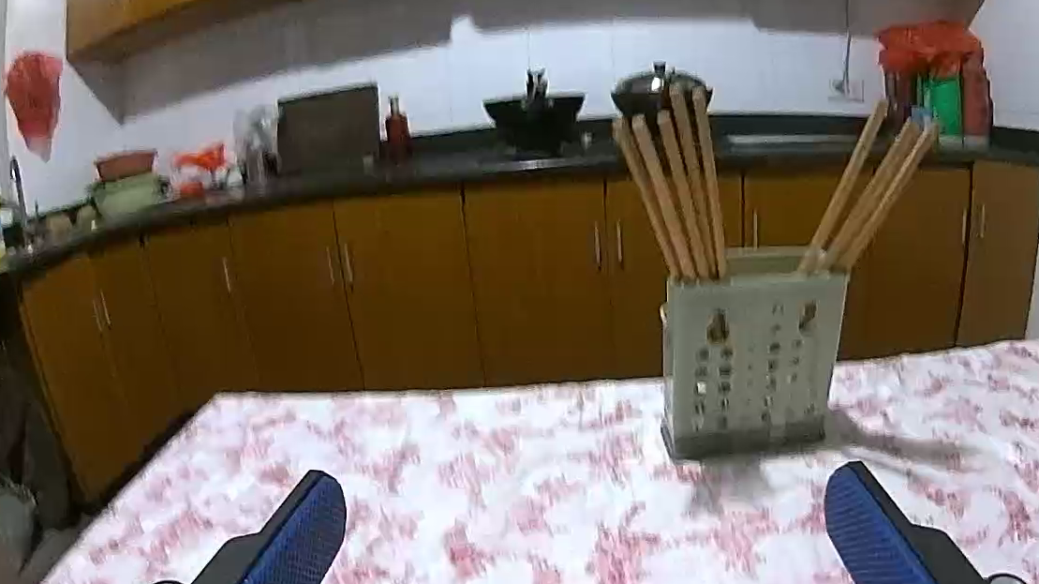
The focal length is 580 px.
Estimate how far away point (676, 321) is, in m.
0.392
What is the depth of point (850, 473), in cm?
10.4
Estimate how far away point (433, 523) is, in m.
0.370
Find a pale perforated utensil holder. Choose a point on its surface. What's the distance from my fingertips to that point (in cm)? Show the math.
Where the fingertips would meet: at (584, 456), depth ≈ 13.1 cm
Pale perforated utensil holder: at (751, 341), depth ≈ 40.1 cm
Forward = object depth − fingertip depth = 40.1 − 13.1 = 27.0 cm
Right of the fingertips ≈ 11.9 cm
Down from the fingertips ≈ -0.9 cm
Total distance = √(forward² + right² + down²) = √(27.0² + 11.9² + (-0.9)²) = 29.5 cm
